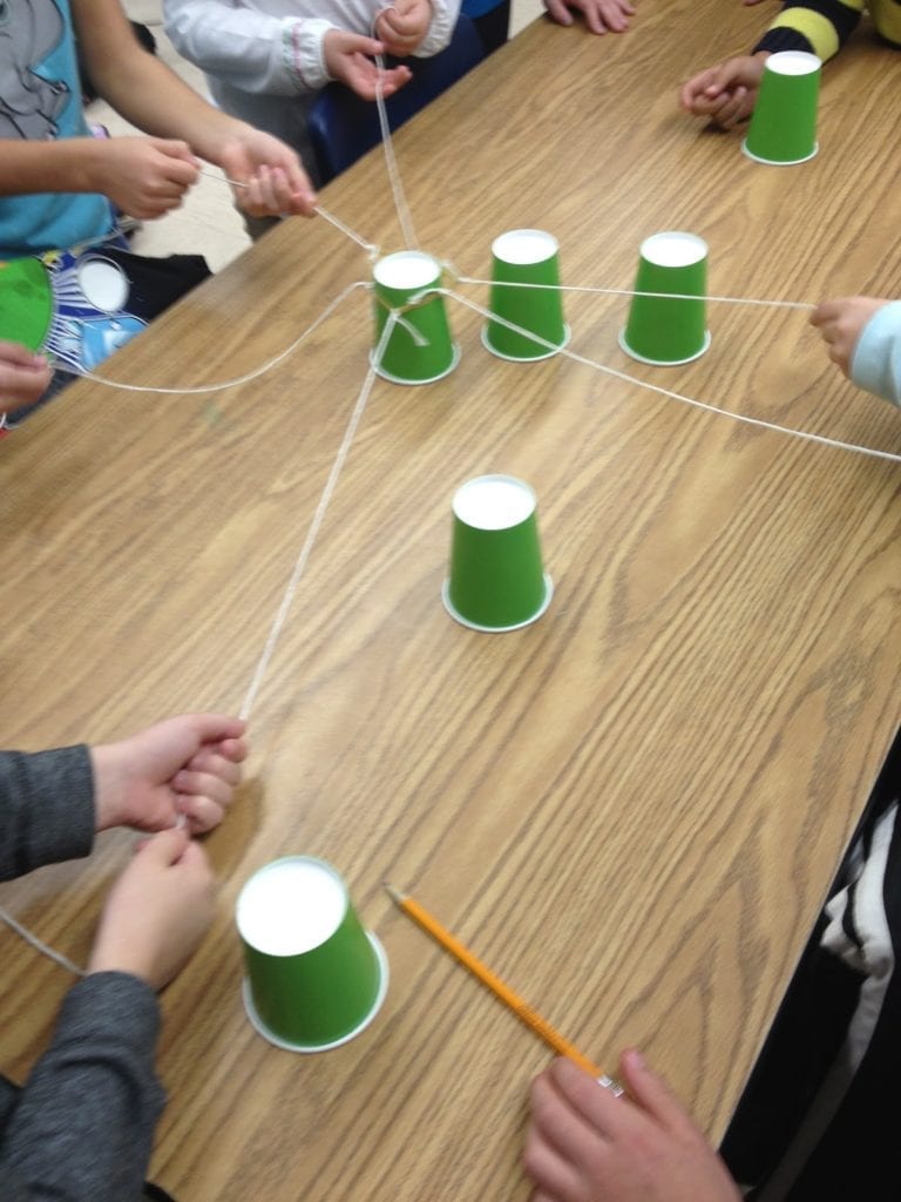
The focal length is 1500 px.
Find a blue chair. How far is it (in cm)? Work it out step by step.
Location: (360, 116)
Endpoints: (313, 152), (480, 39)
Size in pixels = sqrt((480 - 313)^2 + (152 - 39)^2) = 202 px
Actual size: about 20.1 cm
Depth = focal length * actual size / size in pixels = 1500 * 20.1 / 202 = 149.3 cm
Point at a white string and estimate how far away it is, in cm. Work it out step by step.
Location: (318, 520)
Endpoints: (243, 715), (394, 315)
Size in pixels = sqrt((394 - 243)^2 + (715 - 315)^2) = 428 px
Actual size: about 29.2 cm
Depth = focal length * actual size / size in pixels = 1500 * 29.2 / 428 = 102.3 cm
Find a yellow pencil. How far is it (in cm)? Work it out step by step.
Location: (498, 987)
Endpoints: (385, 884), (620, 1093)
Size in pixels = sqrt((620 - 385)^2 + (1093 - 884)^2) = 314 px
Actual size: about 17.0 cm
Depth = focal length * actual size / size in pixels = 1500 * 17.0 / 314 = 81.2 cm
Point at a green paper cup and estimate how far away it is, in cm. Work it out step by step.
Location: (307, 957)
Endpoints: (282, 861), (330, 1046)
Size in pixels = sqrt((330 - 282)^2 + (1046 - 861)^2) = 191 px
Actual size: about 10.1 cm
Depth = focal length * actual size / size in pixels = 1500 * 10.1 / 191 = 79.3 cm
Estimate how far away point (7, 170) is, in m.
1.33
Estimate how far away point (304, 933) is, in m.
0.80
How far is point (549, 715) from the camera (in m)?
0.93
